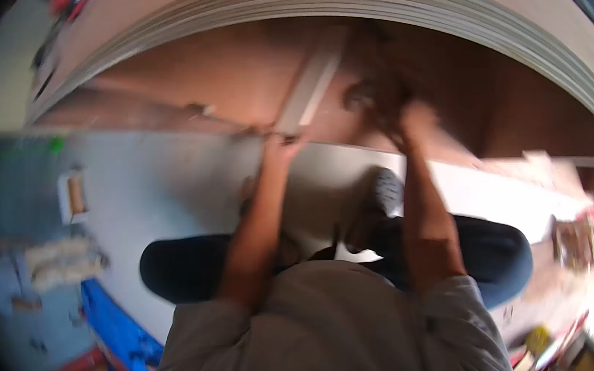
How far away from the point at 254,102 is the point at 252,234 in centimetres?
37.0

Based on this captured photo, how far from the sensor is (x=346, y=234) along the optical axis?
2.153ft

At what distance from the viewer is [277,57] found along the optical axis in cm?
55.0

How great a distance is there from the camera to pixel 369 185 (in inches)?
25.70

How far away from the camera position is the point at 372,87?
54.7 cm

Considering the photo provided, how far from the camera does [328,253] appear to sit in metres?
0.46

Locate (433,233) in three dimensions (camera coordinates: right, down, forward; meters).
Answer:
(0.205, 0.072, 0.291)

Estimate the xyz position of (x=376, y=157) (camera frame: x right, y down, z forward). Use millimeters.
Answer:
(243, -85, 658)

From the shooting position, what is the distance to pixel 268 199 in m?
0.45

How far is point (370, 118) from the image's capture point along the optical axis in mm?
562

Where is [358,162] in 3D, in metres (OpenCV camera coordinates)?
(0.186, -0.070, 0.672)

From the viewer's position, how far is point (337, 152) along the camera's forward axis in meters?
0.70

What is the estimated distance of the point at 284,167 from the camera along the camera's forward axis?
48.8cm
